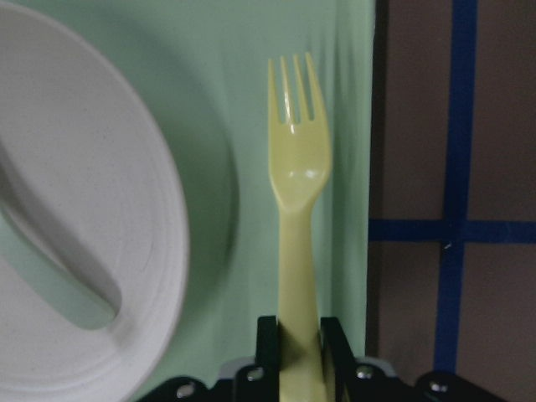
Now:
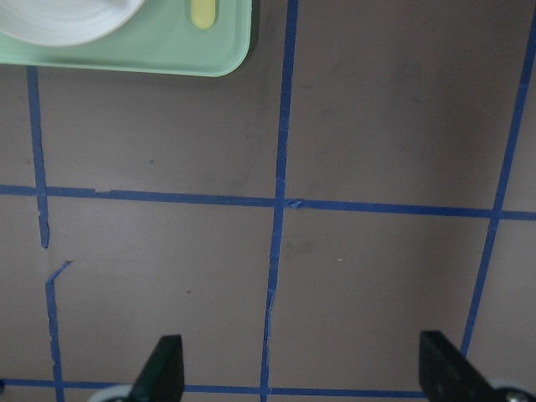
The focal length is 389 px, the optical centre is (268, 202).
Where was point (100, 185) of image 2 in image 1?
out of view
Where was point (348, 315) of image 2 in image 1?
out of view
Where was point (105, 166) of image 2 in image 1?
out of view
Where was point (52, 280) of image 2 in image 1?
out of view
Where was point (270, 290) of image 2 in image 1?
out of view
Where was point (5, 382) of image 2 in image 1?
out of view
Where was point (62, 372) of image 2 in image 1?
out of view
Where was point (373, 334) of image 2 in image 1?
out of view
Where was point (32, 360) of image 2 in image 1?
out of view
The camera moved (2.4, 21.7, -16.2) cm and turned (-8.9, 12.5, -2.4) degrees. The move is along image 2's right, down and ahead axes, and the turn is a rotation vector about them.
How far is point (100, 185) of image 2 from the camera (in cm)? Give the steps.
Match in image 1: out of view, so can't triangulate
Estimated depth: about 39.7 cm
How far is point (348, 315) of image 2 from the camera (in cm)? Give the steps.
Match in image 1: out of view, so can't triangulate
Estimated depth: about 44.9 cm
